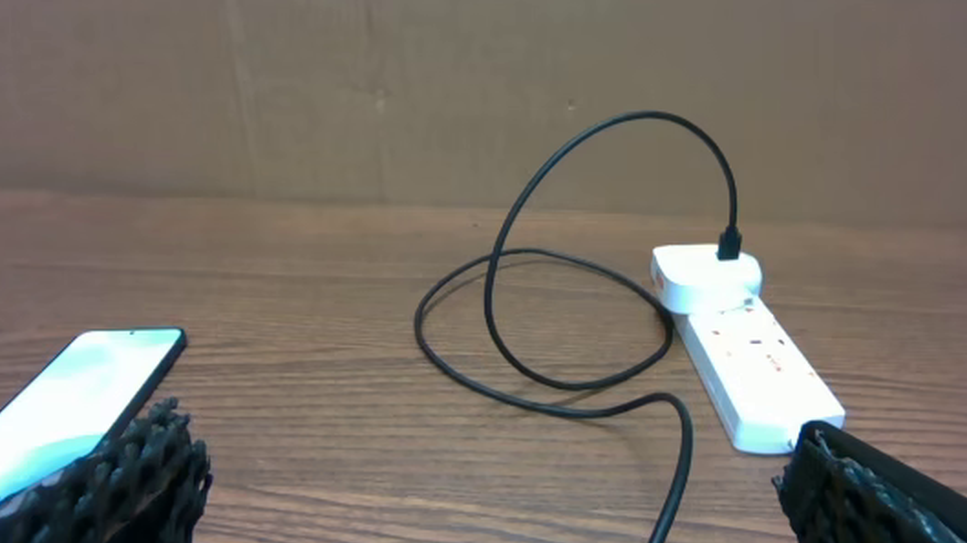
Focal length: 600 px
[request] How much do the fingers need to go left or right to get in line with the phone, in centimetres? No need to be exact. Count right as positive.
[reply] -26
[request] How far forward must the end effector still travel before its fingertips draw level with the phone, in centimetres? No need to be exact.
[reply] 22
